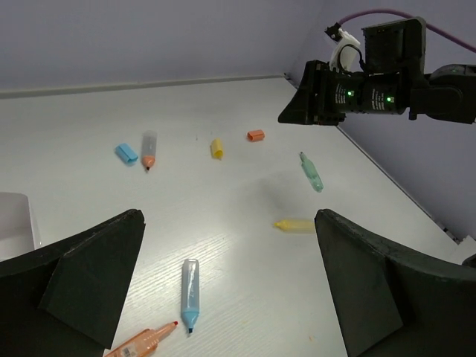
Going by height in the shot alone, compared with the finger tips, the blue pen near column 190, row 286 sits lower.
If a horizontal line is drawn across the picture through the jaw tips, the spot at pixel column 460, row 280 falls below it.
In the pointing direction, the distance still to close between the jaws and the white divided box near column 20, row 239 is 4 inches.
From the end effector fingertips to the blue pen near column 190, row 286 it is 12 inches.
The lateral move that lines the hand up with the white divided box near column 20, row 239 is 11 inches left.
